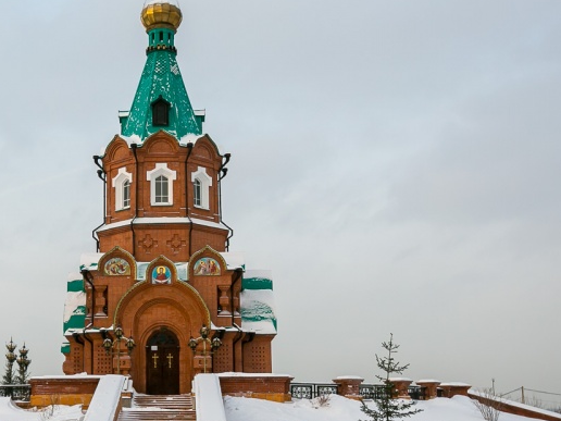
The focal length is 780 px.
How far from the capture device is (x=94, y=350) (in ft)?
89.3

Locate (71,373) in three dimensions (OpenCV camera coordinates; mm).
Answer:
(-7798, 6107, 28031)

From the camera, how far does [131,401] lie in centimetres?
2325

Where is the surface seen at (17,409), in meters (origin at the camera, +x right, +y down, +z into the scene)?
(-8.04, 6.13, 22.72)

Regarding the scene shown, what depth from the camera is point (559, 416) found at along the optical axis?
27.1m

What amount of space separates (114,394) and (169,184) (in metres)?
11.2

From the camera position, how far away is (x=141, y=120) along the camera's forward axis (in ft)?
102

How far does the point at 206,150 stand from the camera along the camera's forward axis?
31.4 metres

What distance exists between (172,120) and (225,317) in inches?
336

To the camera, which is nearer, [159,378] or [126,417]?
[126,417]

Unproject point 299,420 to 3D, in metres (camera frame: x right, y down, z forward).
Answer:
(0.50, 5.97, 22.30)

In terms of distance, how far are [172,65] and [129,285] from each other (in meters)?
9.88

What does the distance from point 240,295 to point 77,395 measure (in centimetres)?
791

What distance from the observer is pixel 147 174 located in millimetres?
30207

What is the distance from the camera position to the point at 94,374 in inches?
1012

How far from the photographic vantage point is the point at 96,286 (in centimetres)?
2800

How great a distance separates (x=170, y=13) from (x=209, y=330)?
1387 centimetres

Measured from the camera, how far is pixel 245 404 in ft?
77.6

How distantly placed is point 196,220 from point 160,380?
6281 mm

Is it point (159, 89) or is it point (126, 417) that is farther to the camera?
point (159, 89)
